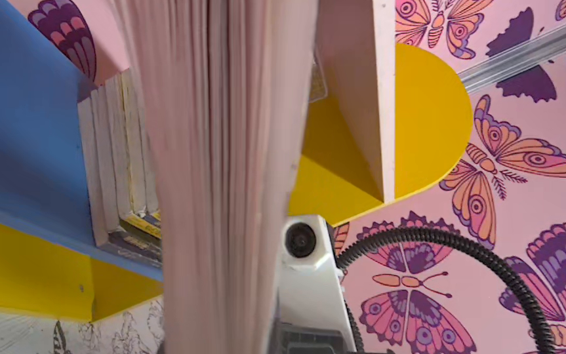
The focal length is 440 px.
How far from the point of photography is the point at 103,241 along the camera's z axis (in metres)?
0.37

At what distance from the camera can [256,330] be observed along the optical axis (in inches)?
2.93

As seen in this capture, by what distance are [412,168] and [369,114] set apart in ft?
0.58

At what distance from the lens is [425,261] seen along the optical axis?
2.831 feet

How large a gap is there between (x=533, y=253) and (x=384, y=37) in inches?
27.39

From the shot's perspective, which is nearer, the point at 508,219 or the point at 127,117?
the point at 127,117

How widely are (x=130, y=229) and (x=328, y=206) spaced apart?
0.837 feet

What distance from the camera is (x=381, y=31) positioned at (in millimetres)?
255

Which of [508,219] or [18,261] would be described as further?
[508,219]

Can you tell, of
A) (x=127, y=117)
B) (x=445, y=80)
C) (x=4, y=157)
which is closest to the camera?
(x=4, y=157)

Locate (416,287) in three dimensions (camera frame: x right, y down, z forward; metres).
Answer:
(0.220, 0.172, 0.851)

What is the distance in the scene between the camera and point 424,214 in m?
0.89

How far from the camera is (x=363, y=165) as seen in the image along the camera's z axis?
0.57 metres

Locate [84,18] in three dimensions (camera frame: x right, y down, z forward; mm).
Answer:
(-253, -188, 513)

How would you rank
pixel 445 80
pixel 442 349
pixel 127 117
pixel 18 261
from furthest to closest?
pixel 442 349 > pixel 445 80 > pixel 18 261 > pixel 127 117

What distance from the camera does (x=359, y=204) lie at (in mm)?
554

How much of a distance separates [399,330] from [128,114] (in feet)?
2.03

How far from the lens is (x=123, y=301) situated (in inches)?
22.60

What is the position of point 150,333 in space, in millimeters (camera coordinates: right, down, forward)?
(-221, 236, 731)

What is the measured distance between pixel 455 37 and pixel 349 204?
1.508ft

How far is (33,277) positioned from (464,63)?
836mm

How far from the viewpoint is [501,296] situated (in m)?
0.82

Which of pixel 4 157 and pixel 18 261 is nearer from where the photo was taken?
pixel 4 157
